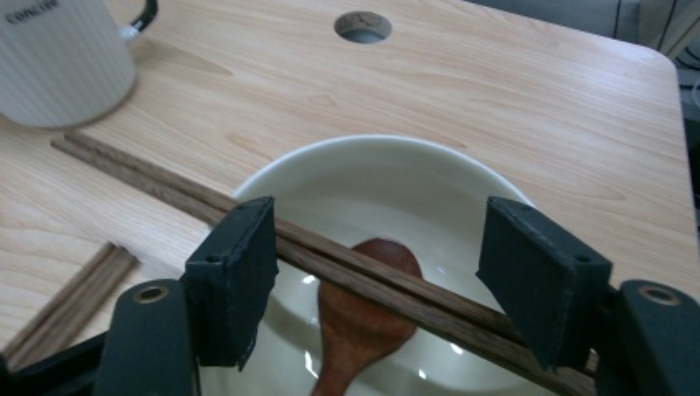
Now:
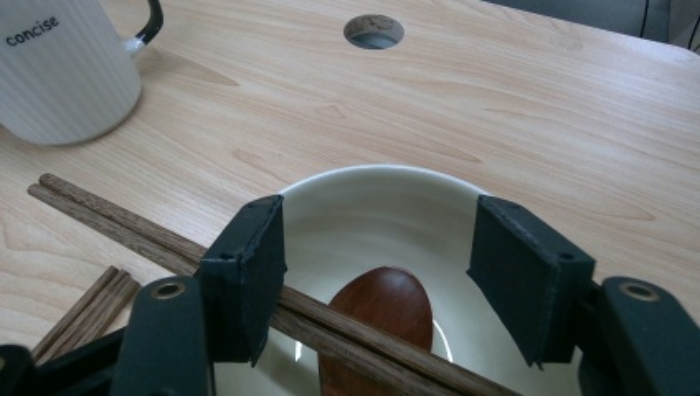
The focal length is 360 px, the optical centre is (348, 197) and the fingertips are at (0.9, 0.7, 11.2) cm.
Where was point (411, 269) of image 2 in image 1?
[405, 240]
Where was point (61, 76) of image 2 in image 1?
[60, 58]
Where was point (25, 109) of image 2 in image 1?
[21, 90]
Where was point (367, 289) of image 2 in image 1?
[362, 258]
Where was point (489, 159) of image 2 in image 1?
[473, 144]
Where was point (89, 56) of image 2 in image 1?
[88, 40]
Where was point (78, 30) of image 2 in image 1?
[78, 13]
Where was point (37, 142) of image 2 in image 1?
[30, 125]
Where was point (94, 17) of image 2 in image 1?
[92, 0]
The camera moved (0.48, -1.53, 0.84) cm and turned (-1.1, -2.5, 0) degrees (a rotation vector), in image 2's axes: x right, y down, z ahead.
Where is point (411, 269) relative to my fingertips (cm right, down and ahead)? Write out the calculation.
In image 1: (405, 240)
Lens distortion: small
Corrected for the turn = (405, 240) rotated by (1.1, 2.5, 0) degrees = (421, 233)
Parallax in y = 233 - 269 = -36 px
Pixels from centre = 233 - 197 = 36 px
Depth = (focal length * move down - pixels from centre * move ahead) / parallax = (360 * (-1.53) - 36 * 0.84) / (-36) = (-550.8 - 30.24) / (-36) = -581.04 / (-36) = 16.1 cm
Right of the camera = (x - centre x) * depth / focal length = (411 - 348) * 16.1 / 360 = 2.8 cm
Down from the camera = (y - centre y) * depth / focal length = (269 - 197) * 16.1 / 360 = 3.2 cm
Offset = (right, down, depth) - fingertips = (2.8, 3.2, 16.1) - (0.9, 0.7, 11.2) = (1.9, 2.5, 4.9) cm
Between the fingers? no
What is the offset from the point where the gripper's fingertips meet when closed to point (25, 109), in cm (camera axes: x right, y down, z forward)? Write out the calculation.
In image 1: (21, 90)
Lens distortion: small
Corrected for the turn = (21, 90) rotated by (1.1, 2.5, 0) degrees = (47, 87)
Parallax in x = 47 - 25 = 22 px
Pixels from centre = 47 - 348 = -301 px
Depth = (focal length * move right - pixels from centre * move ahead) / parallax = (360 * 0.48 - (-301) * 0.84) / 22 = (172.8 - (-252.84)) / 22 = 425.64 / 22 = 19.3 cm
Right of the camera ~ -17.5 cm
Down from the camera ~ -4.8 cm
Offset = (right, down, depth) - fingertips = (-17.5, -4.8, 19.3) - (0.9, 0.7, 11.2) = (-18.4, -5.5, 8.1) cm
Between the fingers? no
